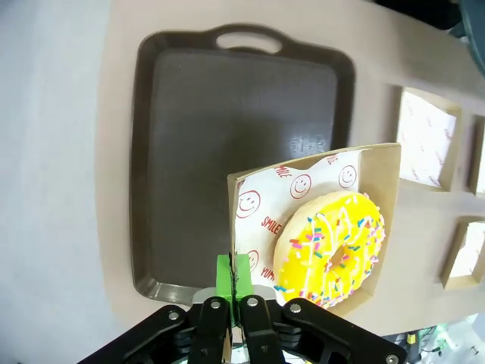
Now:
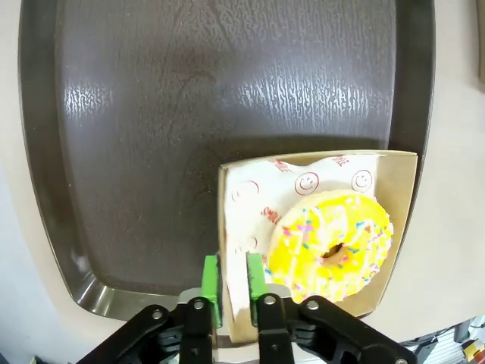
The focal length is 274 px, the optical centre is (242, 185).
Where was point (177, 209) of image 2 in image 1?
[207, 238]
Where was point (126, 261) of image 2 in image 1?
[172, 265]
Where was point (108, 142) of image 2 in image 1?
[175, 200]
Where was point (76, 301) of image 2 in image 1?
[136, 288]
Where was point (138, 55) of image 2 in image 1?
[196, 160]
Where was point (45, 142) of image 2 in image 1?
[137, 196]
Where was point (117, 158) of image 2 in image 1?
[178, 209]
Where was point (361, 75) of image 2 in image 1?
hidden
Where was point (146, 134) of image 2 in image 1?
[196, 199]
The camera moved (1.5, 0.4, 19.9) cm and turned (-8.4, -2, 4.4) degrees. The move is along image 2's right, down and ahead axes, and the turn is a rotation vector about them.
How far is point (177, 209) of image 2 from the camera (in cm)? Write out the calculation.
Match in image 1: (207, 238)
Lens distortion: small
With the camera's turn undone = (207, 238) rotated by (8.4, 2, -4.4) degrees = (220, 199)
Disparity in x = 220 - 177 = 43 px
Pixels from centre = 220 - 242 = -22 px
Depth = (focal length × move right - pixels from centre × move ahead) / disparity = (274 × 1.5 - (-22) × 19.9) / 43 = (411 - (-437.8)) / 43 = 848.8 / 43 = 19.7 cm
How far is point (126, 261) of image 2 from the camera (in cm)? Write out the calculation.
Match in image 1: (172, 265)
Lens distortion: too large to triangulate
Depth by eye ≈ 22.1 cm
